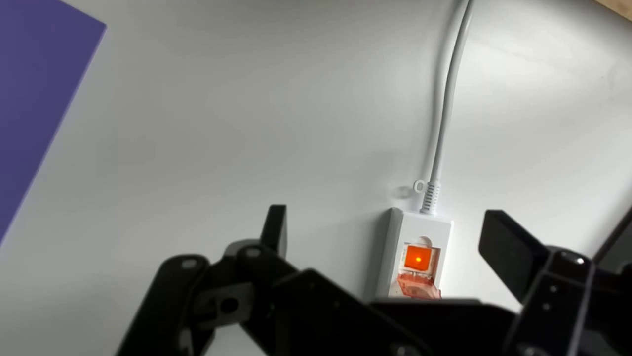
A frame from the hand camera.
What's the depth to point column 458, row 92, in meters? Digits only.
0.352
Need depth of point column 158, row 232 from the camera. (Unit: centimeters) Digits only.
36.0
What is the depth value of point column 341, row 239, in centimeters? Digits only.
36.0
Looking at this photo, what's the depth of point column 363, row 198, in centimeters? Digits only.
35.8
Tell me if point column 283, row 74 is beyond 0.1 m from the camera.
yes
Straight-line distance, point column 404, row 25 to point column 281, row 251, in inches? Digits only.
11.5
